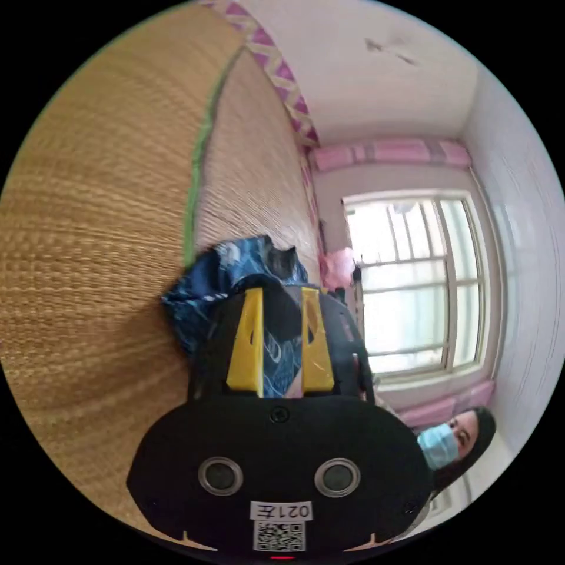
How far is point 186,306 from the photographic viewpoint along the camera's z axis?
0.19m

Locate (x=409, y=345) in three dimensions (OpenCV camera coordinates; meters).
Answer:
(1.716, 0.782, 1.831)

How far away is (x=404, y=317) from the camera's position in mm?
1866

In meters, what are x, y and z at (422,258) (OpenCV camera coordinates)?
(1.834, -0.403, 1.733)

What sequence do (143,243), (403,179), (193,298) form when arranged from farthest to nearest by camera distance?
(403,179) → (193,298) → (143,243)

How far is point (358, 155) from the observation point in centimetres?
164.0

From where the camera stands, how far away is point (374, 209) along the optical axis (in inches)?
75.93

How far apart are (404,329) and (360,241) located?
1.34 m

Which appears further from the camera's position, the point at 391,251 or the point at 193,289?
the point at 391,251

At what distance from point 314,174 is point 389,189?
1.04m

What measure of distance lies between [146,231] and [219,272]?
0.434 ft

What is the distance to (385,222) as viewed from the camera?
6.208 feet

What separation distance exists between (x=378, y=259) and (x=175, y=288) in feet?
7.43

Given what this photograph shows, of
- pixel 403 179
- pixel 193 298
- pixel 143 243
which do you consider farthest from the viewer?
pixel 403 179

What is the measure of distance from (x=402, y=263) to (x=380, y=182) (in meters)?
1.11

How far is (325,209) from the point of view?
1.96 meters

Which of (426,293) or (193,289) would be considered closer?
(193,289)

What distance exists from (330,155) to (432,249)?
185.7 cm

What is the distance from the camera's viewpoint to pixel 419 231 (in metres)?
1.75

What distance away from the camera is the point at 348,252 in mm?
1498

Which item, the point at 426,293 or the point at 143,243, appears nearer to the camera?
the point at 143,243

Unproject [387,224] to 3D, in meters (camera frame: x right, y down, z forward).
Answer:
(1.380, -0.858, 1.887)

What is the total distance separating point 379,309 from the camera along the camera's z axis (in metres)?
1.99
